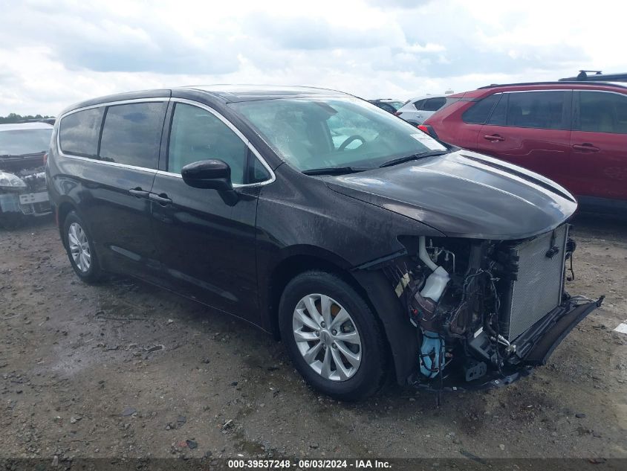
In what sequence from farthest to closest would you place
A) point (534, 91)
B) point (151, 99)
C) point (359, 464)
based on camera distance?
point (534, 91), point (151, 99), point (359, 464)

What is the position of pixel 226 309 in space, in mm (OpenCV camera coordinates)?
(-613, 522, 3625)

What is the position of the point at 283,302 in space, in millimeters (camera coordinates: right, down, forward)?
(-182, 404, 3123)

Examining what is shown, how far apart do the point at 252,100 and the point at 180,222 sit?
997 millimetres

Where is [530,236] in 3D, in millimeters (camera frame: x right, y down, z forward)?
(1108, 8, 2634)

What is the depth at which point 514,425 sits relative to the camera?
2.80 metres

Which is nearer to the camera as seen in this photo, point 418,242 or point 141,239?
point 418,242

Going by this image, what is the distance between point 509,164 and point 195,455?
2.86 meters

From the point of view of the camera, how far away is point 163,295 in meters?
4.90

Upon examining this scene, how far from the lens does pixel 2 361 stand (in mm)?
3813

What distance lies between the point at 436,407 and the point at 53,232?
22.0ft

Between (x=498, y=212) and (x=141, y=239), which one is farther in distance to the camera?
(x=141, y=239)

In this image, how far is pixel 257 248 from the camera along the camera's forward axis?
3.17 meters

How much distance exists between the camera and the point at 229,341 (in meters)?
3.90

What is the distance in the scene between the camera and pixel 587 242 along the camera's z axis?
570cm

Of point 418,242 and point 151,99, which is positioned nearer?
point 418,242

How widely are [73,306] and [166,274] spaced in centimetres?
140

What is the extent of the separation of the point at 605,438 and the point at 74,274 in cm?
517

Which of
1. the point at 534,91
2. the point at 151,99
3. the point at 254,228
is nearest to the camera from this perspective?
the point at 254,228

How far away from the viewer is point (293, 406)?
3060 millimetres

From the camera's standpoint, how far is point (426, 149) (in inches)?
150

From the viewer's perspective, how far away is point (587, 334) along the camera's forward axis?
12.1ft

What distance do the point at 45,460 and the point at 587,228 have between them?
6.03 meters
